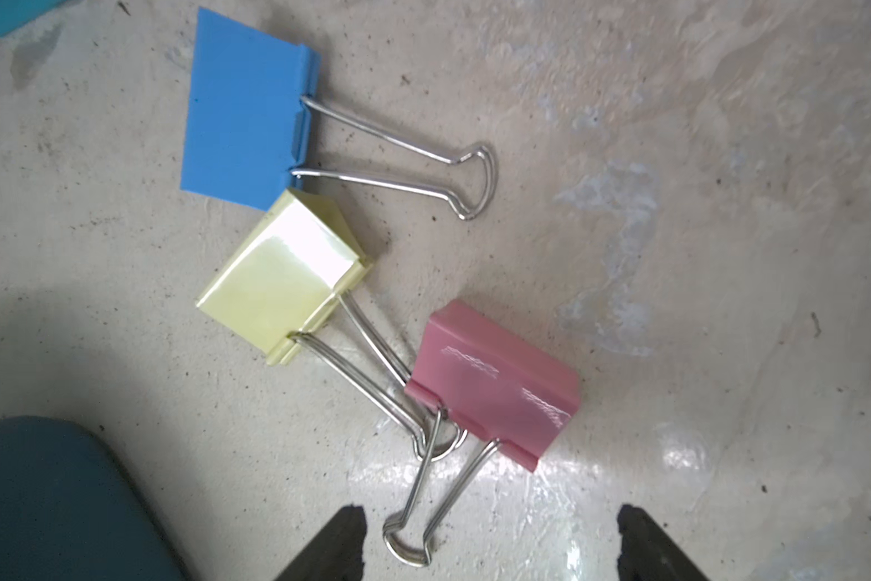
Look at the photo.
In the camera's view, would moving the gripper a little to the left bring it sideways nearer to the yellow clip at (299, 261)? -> yes
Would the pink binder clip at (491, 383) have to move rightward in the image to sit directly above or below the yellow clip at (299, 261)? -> no
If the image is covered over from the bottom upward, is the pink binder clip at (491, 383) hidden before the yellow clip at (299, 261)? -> yes
